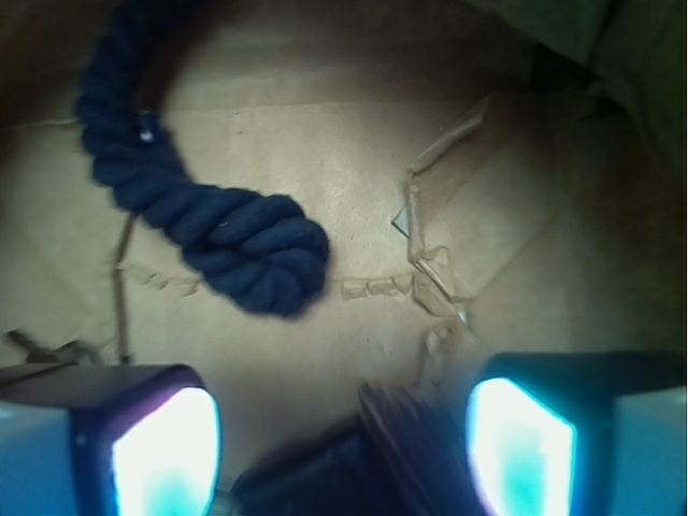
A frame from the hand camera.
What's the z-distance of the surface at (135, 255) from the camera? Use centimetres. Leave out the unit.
13.1
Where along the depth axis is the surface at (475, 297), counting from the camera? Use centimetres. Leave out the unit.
12.6
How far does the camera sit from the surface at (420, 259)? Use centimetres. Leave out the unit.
12.8
